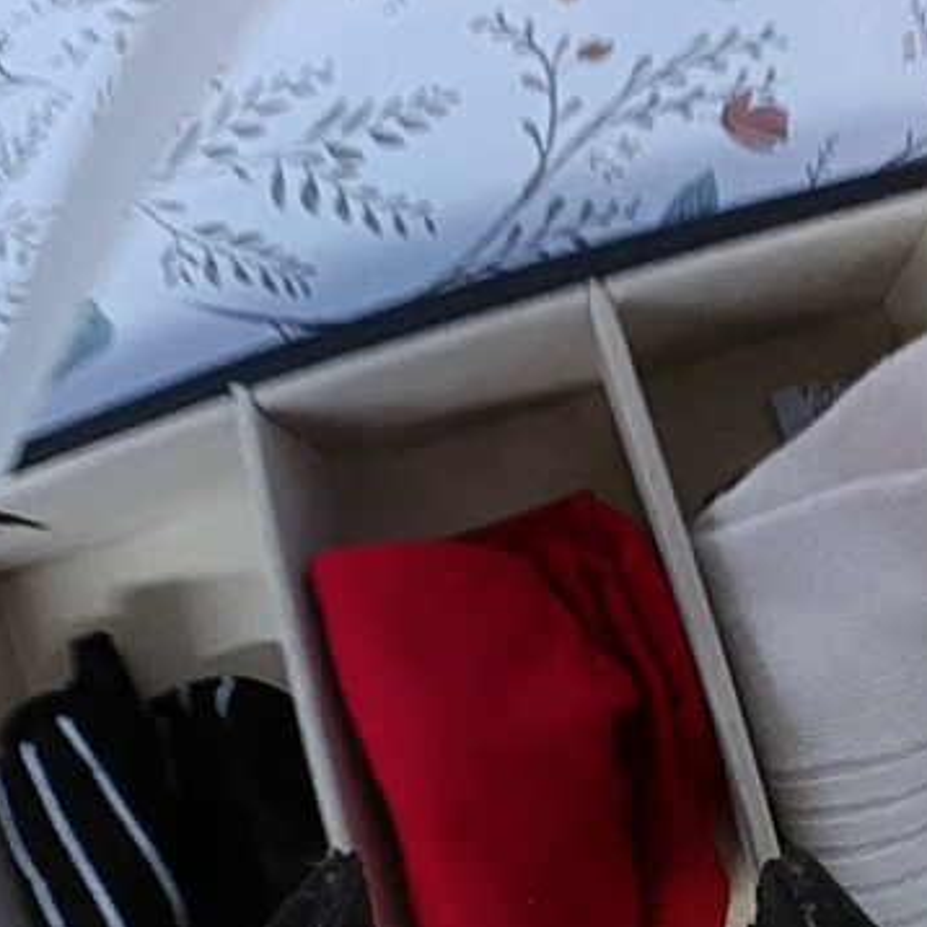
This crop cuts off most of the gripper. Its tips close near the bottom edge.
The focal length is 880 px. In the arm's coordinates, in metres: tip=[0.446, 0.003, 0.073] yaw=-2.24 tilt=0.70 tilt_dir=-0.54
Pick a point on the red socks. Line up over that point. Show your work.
Red socks: at (526, 788)
Where the gripper would land: (577, 863)
Gap right in the image ≈ -0.006 m
Gap up in the image ≈ 0.011 m
Image right, in the arm's axes = (cos(yaw), sin(yaw)) = (cos(-2.24), sin(-2.24)) = (-0.620, -0.784)
Image up, in the arm's axes = (-sin(yaw), cos(yaw)) = (0.784, -0.620)
Move = gap right · image right + gap up · image up = -0.006 · (-0.620, -0.784) + 0.011 · (0.784, -0.620) = (0.012, -0.002) m
Goal = tip + move = (0.446, 0.003) + (0.012, -0.002) = (0.458, 0.001) m
Distance to move = √(0.012² + (-0.002)²) = 0.012 m
Lined up before moving (within 0.02 m)? 0.012 < 0.02, so yes
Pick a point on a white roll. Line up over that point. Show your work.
White roll: at (899, 656)
Where the gripper would land: (577, 863)
Gap right in the image ≈ 0.045 m
Gap up in the image ≈ 0.027 m
Image right, in the arm's axes = (cos(yaw), sin(yaw)) = (cos(-2.24), sin(-2.24)) = (-0.620, -0.784)
Image up, in the arm's axes = (-sin(yaw), cos(yaw)) = (0.784, -0.620)
Move = gap right · image right + gap up · image up = 0.045 · (-0.620, -0.784) + 0.027 · (0.784, -0.620) = (-0.007, -0.052) m
Goal = tip + move = (0.446, 0.003) + (-0.007, -0.052) = (0.439, -0.049) m
Distance to move = √((-0.007)² + (-0.052)²) = 0.052 m
Lined up before moving (within 0.02 m)? 0.052 ≥ 0.02, so no
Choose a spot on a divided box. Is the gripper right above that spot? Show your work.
Divided box: at (423, 358)
Where the gripper would land: (577, 863)
Gap right in the image ≈ -0.023 m
Gap up in the image ≈ 0.075 m
Image right, in the arm's axes = (cos(yaw), sin(yaw)) = (cos(-2.24), sin(-2.24)) = (-0.620, -0.784)
Image up, in the arm's axes = (-sin(yaw), cos(yaw)) = (0.784, -0.620)
Move = gap right · image right + gap up · image up = -0.023 · (-0.620, -0.784) + 0.075 · (0.784, -0.620) = (0.073, -0.028) m
Goal = tip + move = (0.446, 0.003) + (0.073, -0.028) = (0.519, -0.025) m
Distance to move = √(0.073² + (-0.028)²) = 0.078 m
Lined up (within 0.02 m)? 0.078 ≥ 0.02, so no
